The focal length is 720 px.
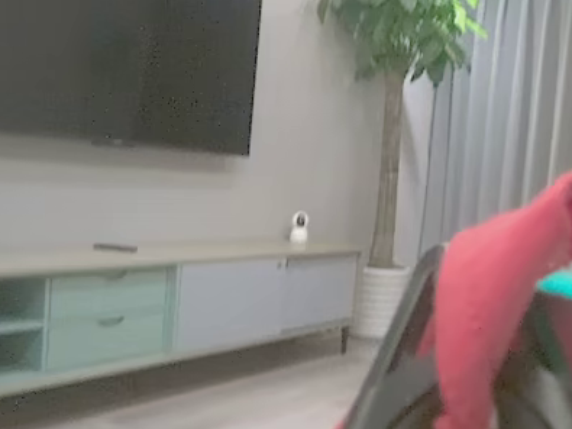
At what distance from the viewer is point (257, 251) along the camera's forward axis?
2.90 metres

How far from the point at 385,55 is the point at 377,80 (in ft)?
0.78

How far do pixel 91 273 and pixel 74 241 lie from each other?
1.145 ft

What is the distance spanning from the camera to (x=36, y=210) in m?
2.57

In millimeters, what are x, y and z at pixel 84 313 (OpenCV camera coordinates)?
(-583, 298, 2349)

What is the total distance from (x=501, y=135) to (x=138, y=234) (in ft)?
6.83

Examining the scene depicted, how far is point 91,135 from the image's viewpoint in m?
2.62

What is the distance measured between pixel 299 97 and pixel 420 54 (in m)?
0.65

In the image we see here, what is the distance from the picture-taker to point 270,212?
329.7 cm

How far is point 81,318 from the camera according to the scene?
7.692ft

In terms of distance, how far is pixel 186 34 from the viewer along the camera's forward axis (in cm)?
283.7

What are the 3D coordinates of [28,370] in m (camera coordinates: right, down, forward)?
(-0.713, 0.445, 2.267)

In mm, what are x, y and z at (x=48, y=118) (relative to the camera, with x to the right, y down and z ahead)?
(-730, -307, 2506)

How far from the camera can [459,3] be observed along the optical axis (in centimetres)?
341.1

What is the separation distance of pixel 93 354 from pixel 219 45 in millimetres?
1269

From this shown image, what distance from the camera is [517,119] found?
12.537ft

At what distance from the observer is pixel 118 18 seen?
2.64 metres
